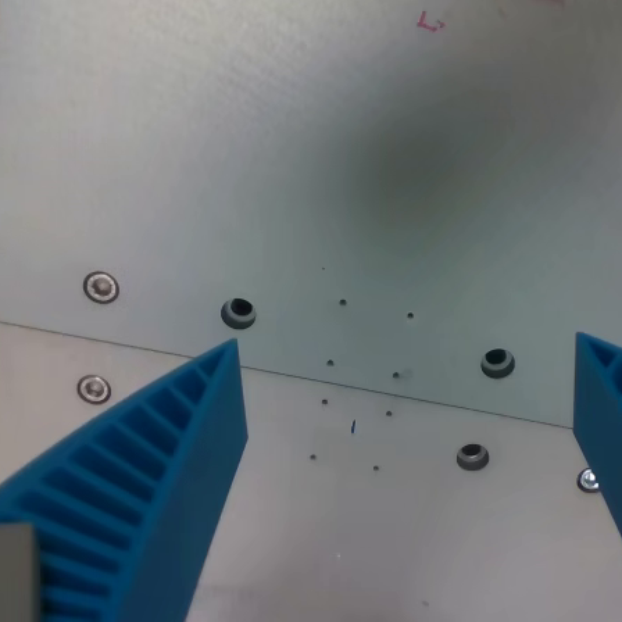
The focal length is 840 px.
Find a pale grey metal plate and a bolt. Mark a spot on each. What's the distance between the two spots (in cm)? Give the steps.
Pale grey metal plate: pixel (410, 136), depth ≈ 43.7 cm
Bolt: pixel (102, 285), depth ≈ 47.4 cm
Offset in the image plane ≈ 18.8 cm
Depth offset = 47.4 - 43.7 = 3.7 cm
Distance = √(offset in the image plane² + depth offset²) = √(18.8² + 3.7²) = 19.2 cm
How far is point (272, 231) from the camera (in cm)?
46.0
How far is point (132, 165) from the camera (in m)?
0.444
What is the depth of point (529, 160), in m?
0.443
